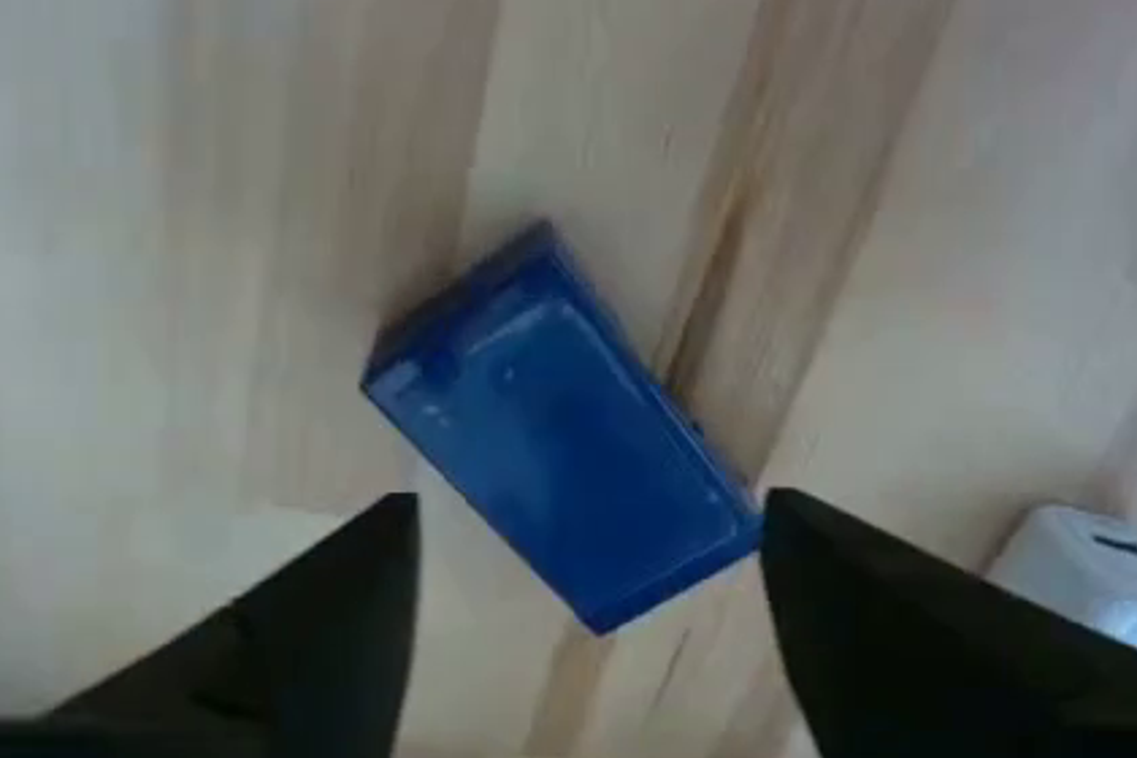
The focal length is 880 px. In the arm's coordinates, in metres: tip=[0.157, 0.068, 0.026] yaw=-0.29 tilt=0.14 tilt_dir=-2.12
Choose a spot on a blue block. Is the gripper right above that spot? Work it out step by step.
Blue block: at (559, 429)
Where the gripper would land: (602, 424)
Gap right in the picture ≈ -0.007 m
Gap up in the picture ≈ -0.002 m
Picture right, in the arm's axes = (cos(yaw), sin(yaw)) = (cos(-0.29), sin(-0.29)) = (0.958, -0.286)
Picture up, in the arm's axes = (-sin(yaw), cos(yaw)) = (0.286, 0.958)
Move = gap right * picture right + gap up * picture up = -0.007 * (0.958, -0.286) + (-0.002) * (0.286, 0.958) = (-0.007, 0.000) m
New position = tip + move = (0.157, 0.068) + (-0.007, 0.000) = (0.150, 0.068) m
Length of the move = sqrt((-0.007)^2 + 0.000^2) = 0.007 m
Lined up (within 0.02 m)? 0.007 < 0.02, so yes
